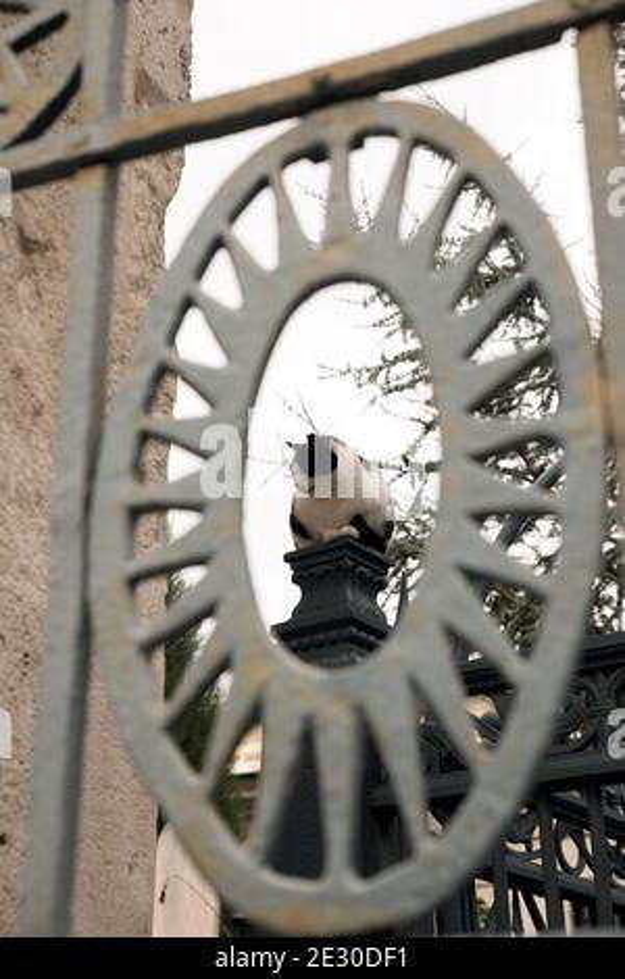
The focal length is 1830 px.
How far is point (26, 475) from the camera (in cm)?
381.9
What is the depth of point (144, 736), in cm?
283.5
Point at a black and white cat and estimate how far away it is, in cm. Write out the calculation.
Position in the image: (338, 496)
Opposite edges: (292, 444), (382, 550)
Apparent size = √((382 - 292)² + (550 - 444)²) = 139 px
Real size ≈ 31.0 cm
Depth = focal length · real size / apparent size = 1830 · 31.0 / 139 = 408.1 cm
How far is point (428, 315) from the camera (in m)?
2.857
